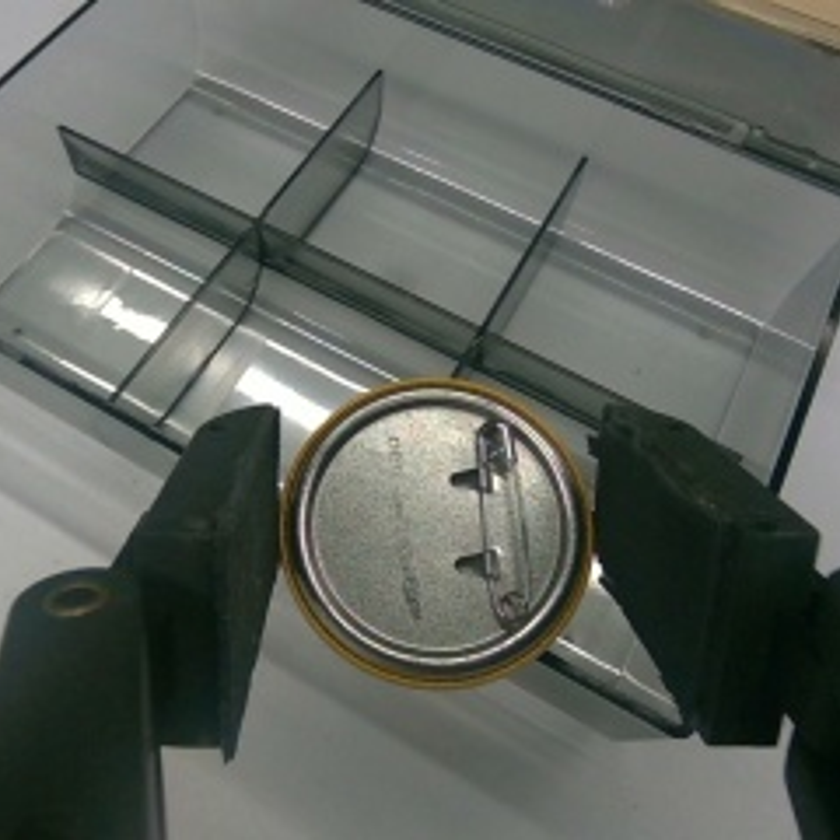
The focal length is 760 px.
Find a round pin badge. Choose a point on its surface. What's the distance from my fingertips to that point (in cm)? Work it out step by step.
Where the fingertips would meet: at (429, 463), depth ≈ 11.2 cm
Round pin badge: at (435, 533), depth ≈ 9.5 cm
Forward = object depth - fingertip depth = 9.5 - 11.2 = -1.7 cm
Right of the fingertips ≈ -0.1 cm
Down from the fingertips ≈ 0.8 cm
Total distance = √(forward² + right² + down²) = √((-1.7)² + (-0.1)² + 0.8²) = 1.9 cm
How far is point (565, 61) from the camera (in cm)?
18.2
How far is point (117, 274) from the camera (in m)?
0.201
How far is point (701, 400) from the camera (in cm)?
18.9
